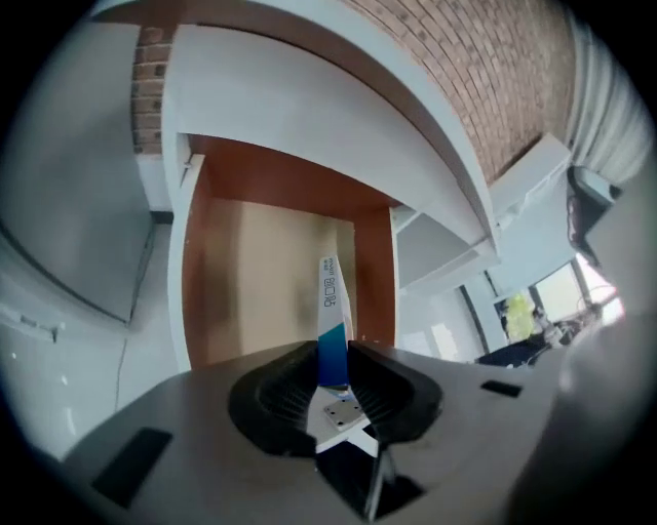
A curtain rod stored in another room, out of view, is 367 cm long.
Order the open wooden drawer at 257,277 and point 216,286 by distance to the camera: which is closest? Return JSON. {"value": "point 216,286"}
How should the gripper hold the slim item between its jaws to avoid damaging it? It should grip it gently but firmly, so that it neither gets crushed nor slips out.
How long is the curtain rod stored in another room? The curtain rod is 367 cm long.
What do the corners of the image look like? The corners are black because the wide, round lens view doesn't fill the frame.
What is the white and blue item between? It is between the two black jaws of the gripper.
